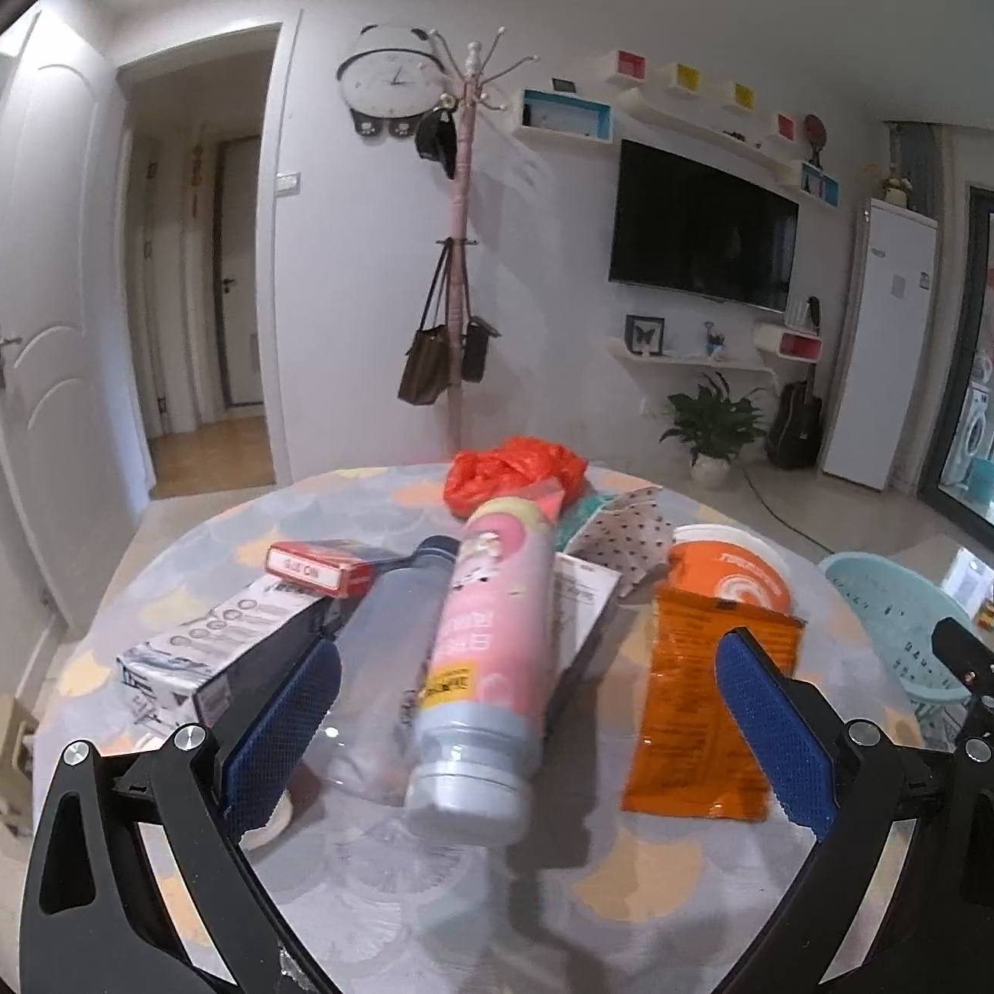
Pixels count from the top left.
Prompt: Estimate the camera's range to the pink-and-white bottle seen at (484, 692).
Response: 5.9 inches

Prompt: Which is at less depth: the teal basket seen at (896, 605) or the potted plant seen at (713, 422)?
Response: The teal basket

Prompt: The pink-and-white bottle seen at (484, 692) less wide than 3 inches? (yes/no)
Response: Yes

